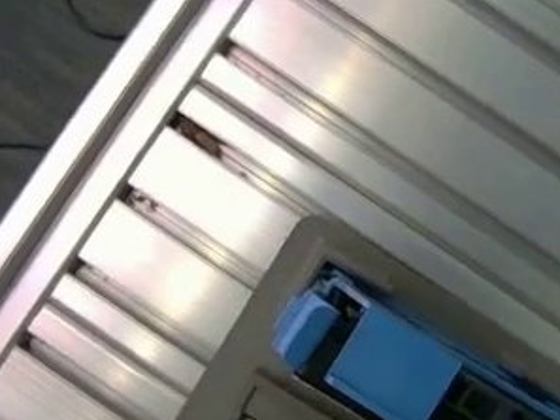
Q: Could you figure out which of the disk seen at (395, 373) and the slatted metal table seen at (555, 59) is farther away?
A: the slatted metal table
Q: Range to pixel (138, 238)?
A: 0.345 meters
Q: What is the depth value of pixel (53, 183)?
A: 0.347 meters
